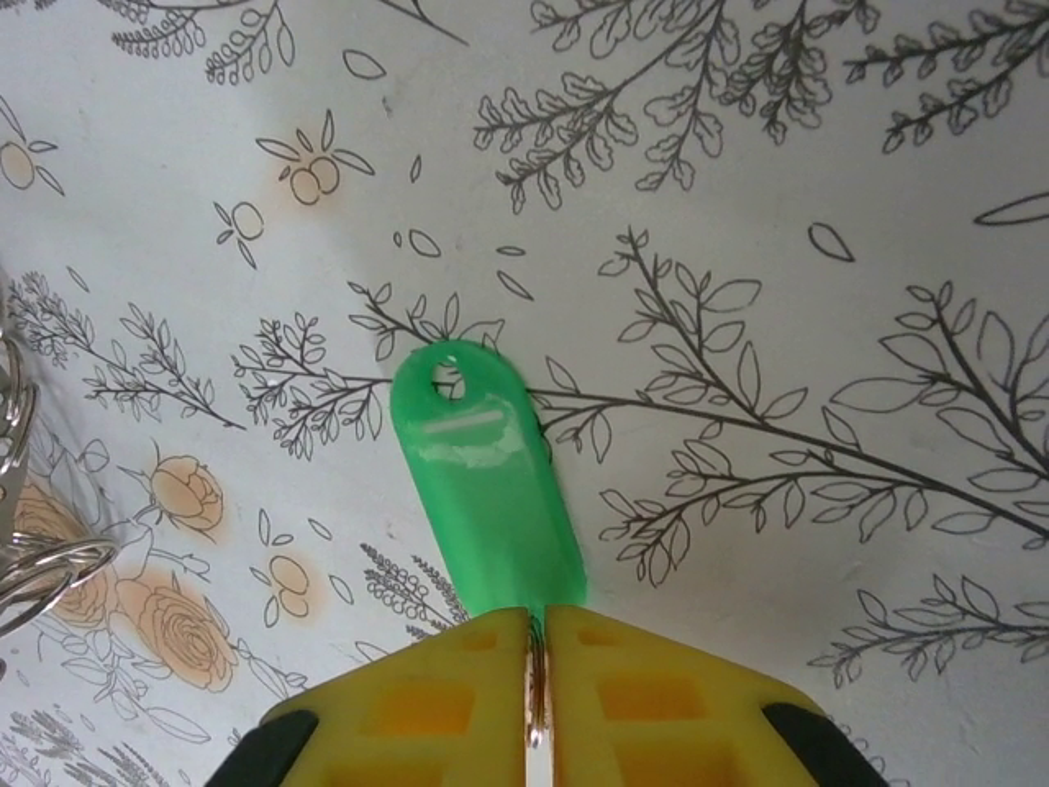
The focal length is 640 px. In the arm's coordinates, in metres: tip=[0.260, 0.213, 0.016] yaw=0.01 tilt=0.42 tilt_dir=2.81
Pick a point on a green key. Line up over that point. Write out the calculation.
Green key: pixel (484, 492)
Going straight down, the gripper lands at: (551, 613)
Error right in the picture ≈ -0.009 m
Error up in the picture ≈ 0.021 m
Picture right, in the arm's axes = (cos(yaw), sin(yaw)) = (cos(0.01), sin(0.01)) = (1.000, 0.010)
Picture up, in the arm's axes = (-sin(yaw), cos(yaw)) = (-0.010, 1.000)
Move = error right × picture right + error up × picture up = -0.009 × (1.000, 0.010) + 0.021 × (-0.010, 1.000) = (-0.009, 0.021) m
Goal = tip + move = (0.260, 0.213) + (-0.009, 0.021) = (0.251, 0.234) m
Distance to move = √((-0.009)² + 0.021²) = 0.023 m
Already lined up (within 0.02 m)? 0.023 ≥ 0.02, so no
